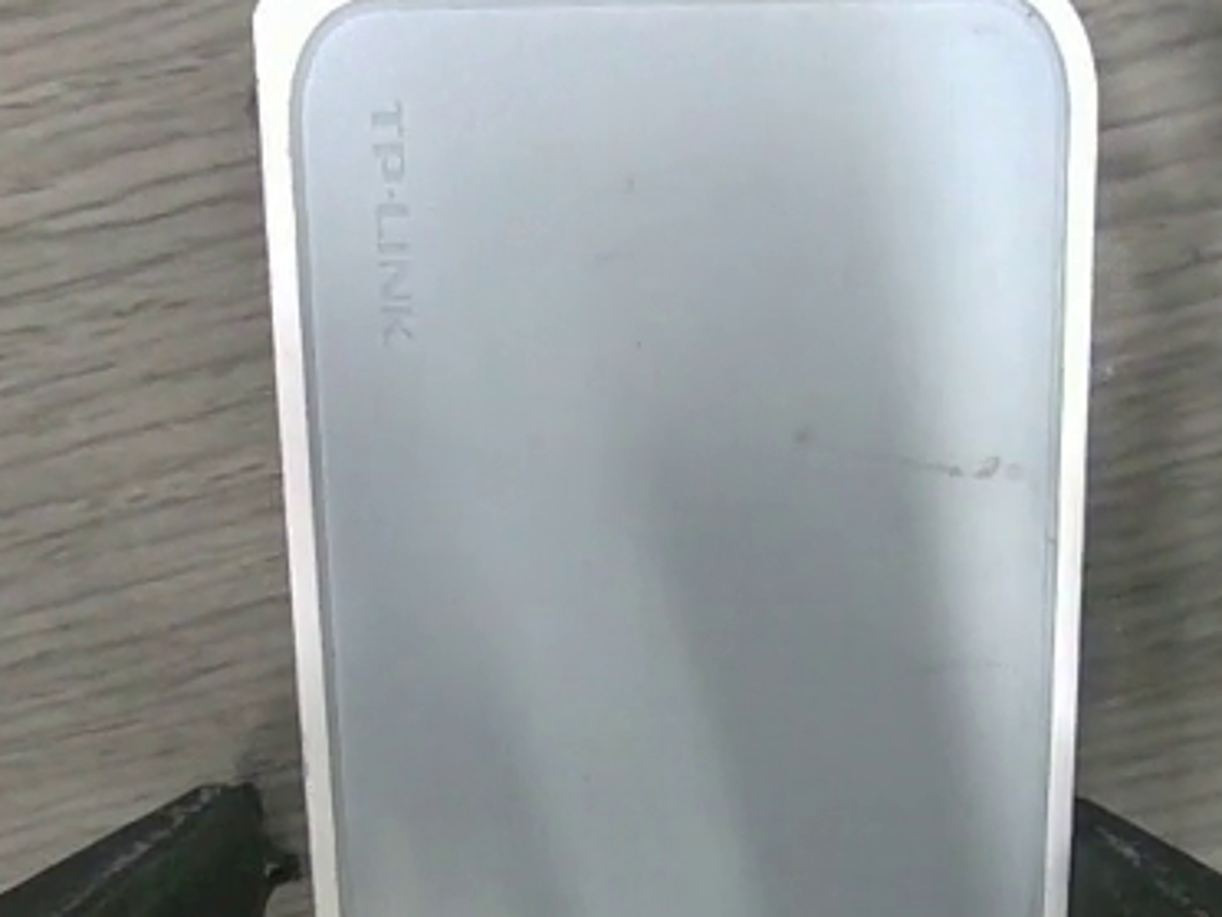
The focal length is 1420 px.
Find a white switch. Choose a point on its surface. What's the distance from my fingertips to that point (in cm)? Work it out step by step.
Where the fingertips would meet: at (635, 837), depth ~ 14.9 cm
White switch: at (681, 527), depth ~ 12.0 cm
Forward = object depth - fingertip depth = 12.0 - 14.9 = -2.9 cm
Right of the fingertips ~ 0.4 cm
Down from the fingertips ~ -2.9 cm
Distance = sqrt(forward**2 + right**2 + down**2) = sqrt((-2.9)**2 + 0.4**2 + (-2.9)**2) = 4.1 cm
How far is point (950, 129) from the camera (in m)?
0.113
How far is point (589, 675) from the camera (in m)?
0.122
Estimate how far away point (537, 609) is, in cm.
12.1
